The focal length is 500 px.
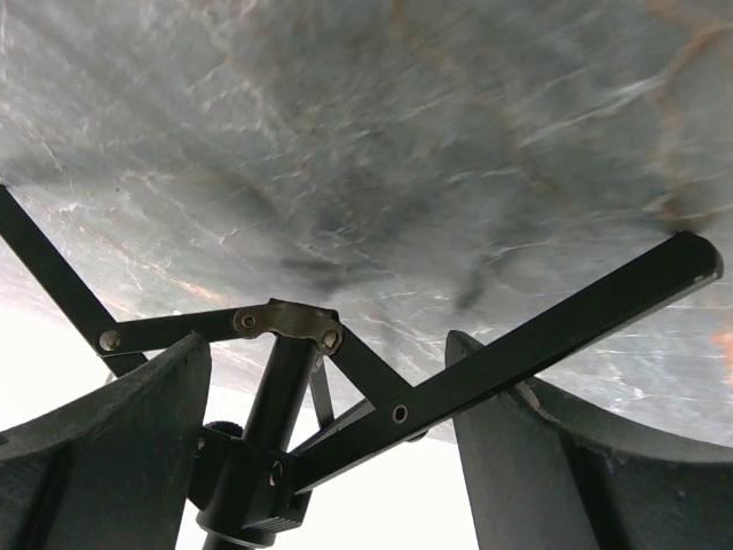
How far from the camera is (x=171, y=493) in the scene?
0.345 feet

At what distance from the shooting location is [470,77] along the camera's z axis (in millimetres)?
67

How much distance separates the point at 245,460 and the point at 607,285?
0.097 m

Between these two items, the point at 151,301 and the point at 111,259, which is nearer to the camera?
the point at 111,259

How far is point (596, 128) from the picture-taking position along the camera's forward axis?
0.228ft

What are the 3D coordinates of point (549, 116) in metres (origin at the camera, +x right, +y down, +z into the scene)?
(0.025, -0.022, 0.070)

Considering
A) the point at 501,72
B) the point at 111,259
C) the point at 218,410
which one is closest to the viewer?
the point at 501,72

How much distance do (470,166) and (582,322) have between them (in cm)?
3.6

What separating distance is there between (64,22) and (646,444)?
0.347 feet

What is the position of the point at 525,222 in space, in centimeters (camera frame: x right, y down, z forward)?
(2.9, -1.0, 9.4)

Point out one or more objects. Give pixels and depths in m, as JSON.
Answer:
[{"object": "microphone stand", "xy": [286, 325], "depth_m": 0.146}]

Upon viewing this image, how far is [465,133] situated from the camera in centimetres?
7.7

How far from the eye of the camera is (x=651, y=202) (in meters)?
0.080

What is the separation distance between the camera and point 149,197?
0.419 ft

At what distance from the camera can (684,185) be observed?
7.5 centimetres

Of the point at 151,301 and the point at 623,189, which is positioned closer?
the point at 623,189

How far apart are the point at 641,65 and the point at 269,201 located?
76mm

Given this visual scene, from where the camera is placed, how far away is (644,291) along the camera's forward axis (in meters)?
0.088
